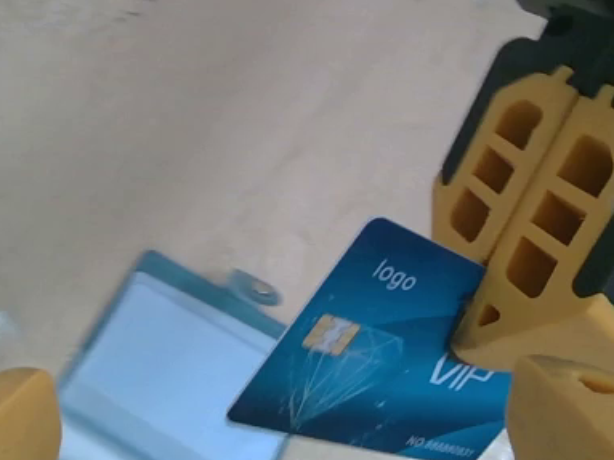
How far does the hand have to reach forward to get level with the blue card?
~33 millimetres
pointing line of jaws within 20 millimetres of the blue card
No
